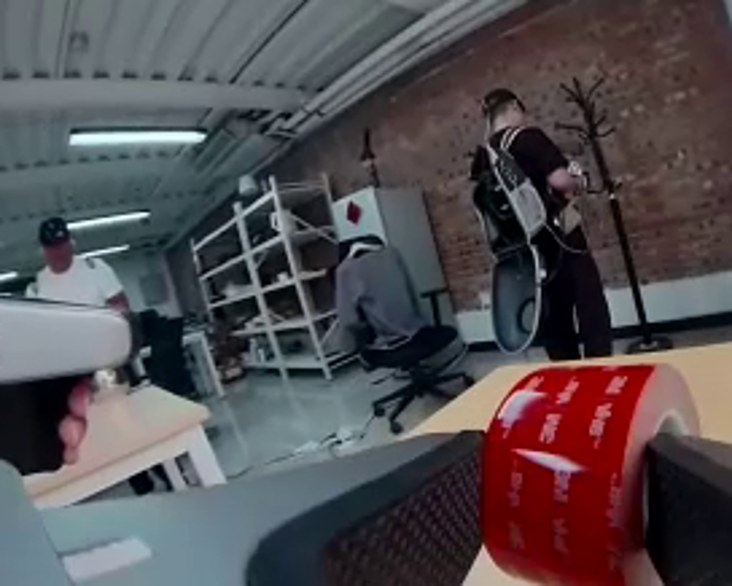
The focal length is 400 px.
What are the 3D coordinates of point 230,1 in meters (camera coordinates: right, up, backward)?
(-1.109, 1.910, -2.614)

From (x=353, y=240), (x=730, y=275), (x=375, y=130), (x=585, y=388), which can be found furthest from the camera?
(x=375, y=130)

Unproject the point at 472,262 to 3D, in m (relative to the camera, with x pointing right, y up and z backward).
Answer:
(0.847, 0.248, -3.300)

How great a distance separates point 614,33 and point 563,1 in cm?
47.0

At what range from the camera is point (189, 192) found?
20.616ft

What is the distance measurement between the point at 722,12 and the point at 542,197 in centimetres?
172.5

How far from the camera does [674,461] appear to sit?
2.51 inches

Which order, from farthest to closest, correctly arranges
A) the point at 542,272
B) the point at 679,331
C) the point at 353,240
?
the point at 353,240
the point at 679,331
the point at 542,272

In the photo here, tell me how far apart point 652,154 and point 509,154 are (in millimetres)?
1229

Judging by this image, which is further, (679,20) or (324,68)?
(324,68)

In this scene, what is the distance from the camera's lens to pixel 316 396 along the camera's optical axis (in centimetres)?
390.0

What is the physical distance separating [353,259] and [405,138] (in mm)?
1395

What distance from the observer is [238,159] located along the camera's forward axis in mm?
5331

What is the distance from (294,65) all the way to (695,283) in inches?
153.63

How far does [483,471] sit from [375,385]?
3.528m

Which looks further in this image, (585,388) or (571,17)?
(571,17)

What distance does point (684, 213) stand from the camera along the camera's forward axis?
6.181ft

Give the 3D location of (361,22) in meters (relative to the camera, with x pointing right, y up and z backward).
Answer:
(-0.199, 2.193, -3.114)

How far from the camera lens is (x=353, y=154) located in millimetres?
4106

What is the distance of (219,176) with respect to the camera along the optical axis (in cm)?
583.6

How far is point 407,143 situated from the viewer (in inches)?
138.05

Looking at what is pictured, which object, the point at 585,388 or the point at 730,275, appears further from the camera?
the point at 730,275

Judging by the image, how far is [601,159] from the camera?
1.980 metres
